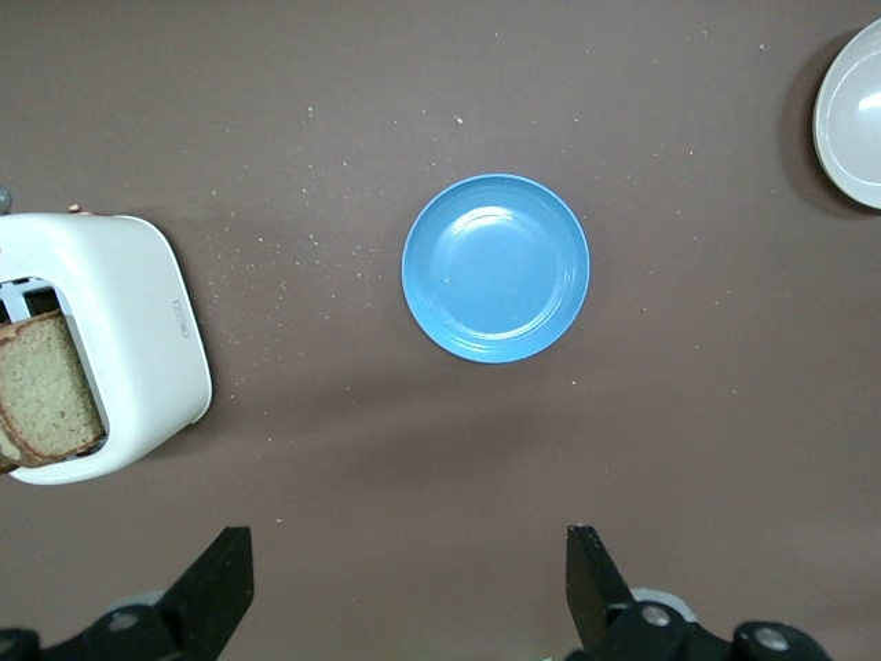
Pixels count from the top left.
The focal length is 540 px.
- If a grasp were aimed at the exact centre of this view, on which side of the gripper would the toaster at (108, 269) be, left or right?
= left
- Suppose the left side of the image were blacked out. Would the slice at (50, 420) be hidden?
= yes
